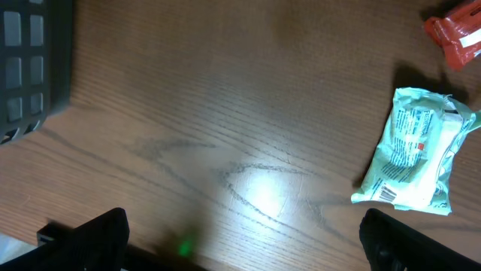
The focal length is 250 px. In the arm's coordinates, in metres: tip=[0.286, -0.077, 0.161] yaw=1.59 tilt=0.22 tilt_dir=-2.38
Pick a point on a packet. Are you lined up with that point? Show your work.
Packet: pixel (431, 121)
Where the gripper would land: (266, 120)
Gap right in the image: about 0.134 m
Gap up in the image: about 0.015 m
Image right, in the arm's axes = (cos(yaw), sin(yaw)) = (cos(1.59), sin(1.59)) = (-0.019, 1.000)
Image up, in the arm's axes = (-sin(yaw), cos(yaw)) = (-1.000, -0.019)
Move = gap right * image right + gap up * image up = 0.134 * (-0.019, 1.000) + 0.015 * (-1.000, -0.019) = (-0.018, 0.134) m
New position = tip + move = (0.286, -0.077) + (-0.018, 0.134) = (0.268, 0.057) m
Distance to move = sqrt((-0.018)^2 + 0.134^2) = 0.135 m
Lined up (within 0.02 m)? 0.135 >= 0.02, so no
